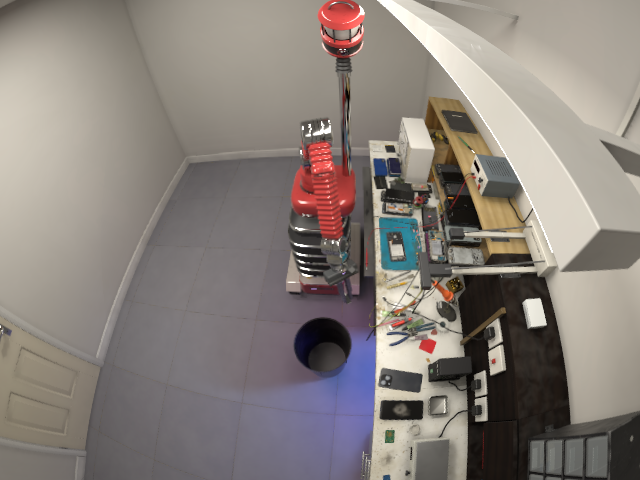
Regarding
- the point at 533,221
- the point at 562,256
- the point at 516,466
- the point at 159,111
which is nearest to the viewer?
the point at 562,256

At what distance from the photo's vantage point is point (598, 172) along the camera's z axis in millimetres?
80

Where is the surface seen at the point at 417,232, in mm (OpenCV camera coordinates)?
(474, -36, 1298)

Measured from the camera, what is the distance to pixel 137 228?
2.267 m

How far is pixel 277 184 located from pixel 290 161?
372mm

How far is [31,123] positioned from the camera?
3.238 feet

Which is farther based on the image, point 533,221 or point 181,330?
point 181,330

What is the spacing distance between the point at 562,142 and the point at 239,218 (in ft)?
8.324

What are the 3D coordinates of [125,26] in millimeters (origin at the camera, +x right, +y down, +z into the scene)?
(-1779, -1953, 1564)

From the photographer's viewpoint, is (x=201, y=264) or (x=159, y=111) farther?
(x=159, y=111)

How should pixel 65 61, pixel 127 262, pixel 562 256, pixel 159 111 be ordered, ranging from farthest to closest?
1. pixel 159 111
2. pixel 127 262
3. pixel 65 61
4. pixel 562 256

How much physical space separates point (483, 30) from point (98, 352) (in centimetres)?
337.6

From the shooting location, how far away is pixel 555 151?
0.088 metres

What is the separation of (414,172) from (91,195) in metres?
2.336

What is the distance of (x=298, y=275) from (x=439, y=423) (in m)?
1.325

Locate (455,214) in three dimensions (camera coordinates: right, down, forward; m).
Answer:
(0.595, -0.112, 1.122)

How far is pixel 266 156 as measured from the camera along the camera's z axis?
9.786 feet

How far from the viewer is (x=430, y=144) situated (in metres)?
1.331

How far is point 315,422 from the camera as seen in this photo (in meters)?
1.455

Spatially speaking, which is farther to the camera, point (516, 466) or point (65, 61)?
point (65, 61)

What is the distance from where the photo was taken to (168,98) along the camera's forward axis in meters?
2.373

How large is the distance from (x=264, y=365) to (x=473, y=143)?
70.45 inches

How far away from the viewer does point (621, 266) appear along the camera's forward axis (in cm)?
7.8
